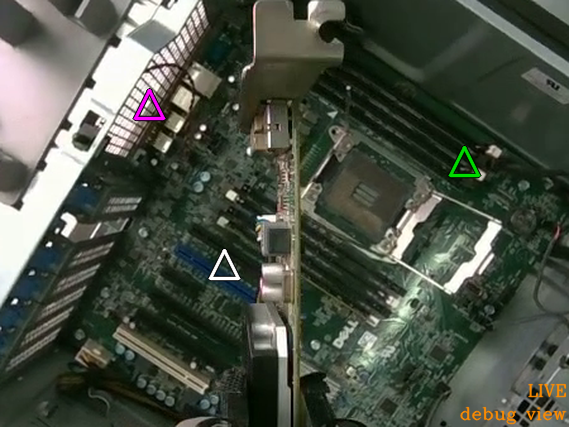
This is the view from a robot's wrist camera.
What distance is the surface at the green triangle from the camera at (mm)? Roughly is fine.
Its depth is about 399 millimetres.
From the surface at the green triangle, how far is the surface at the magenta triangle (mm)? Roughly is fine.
Looks like 241 millimetres.
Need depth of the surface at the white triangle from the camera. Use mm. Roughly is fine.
The camera is 395 millimetres from the surface at the white triangle.
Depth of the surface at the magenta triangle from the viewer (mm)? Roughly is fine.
It's 335 millimetres away.
